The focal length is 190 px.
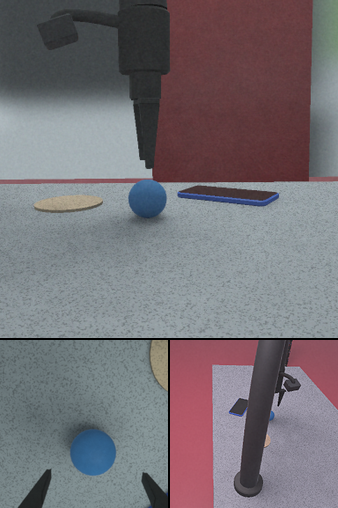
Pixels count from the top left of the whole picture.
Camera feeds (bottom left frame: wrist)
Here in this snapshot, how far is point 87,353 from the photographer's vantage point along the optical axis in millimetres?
195

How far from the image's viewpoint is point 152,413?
0.213m

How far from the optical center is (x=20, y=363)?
0.199 meters

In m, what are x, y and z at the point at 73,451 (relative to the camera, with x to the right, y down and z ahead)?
(-0.010, 0.027, 0.188)

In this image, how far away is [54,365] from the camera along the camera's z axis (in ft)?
0.652

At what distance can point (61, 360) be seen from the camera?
7.76 inches

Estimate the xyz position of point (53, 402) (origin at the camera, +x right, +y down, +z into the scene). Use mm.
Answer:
(-32, -24, 210)

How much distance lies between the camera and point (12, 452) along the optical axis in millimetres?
230

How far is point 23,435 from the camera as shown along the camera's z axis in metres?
0.223

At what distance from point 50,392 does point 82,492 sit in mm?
131

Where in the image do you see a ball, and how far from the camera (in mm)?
[93,452], 178 mm

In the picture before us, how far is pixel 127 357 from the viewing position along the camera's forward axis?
19.5 centimetres

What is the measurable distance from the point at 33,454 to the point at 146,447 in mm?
133

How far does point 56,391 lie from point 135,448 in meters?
0.112
